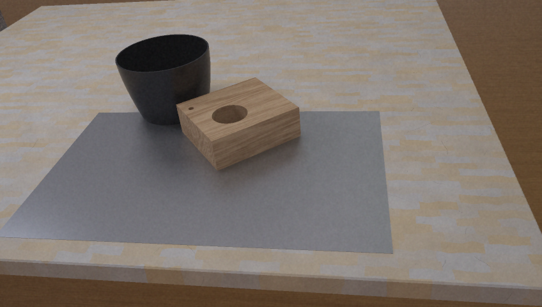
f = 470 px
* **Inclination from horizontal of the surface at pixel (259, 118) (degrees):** 1
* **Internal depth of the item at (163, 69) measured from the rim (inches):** 4.0
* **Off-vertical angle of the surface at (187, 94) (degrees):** 10
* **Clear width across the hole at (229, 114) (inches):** 2.1
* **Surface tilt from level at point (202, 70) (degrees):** 84
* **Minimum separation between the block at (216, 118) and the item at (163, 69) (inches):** 0.5
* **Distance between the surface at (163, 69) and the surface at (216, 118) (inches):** 8.4
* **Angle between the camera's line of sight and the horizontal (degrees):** 35
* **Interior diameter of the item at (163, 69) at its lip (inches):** 5.9
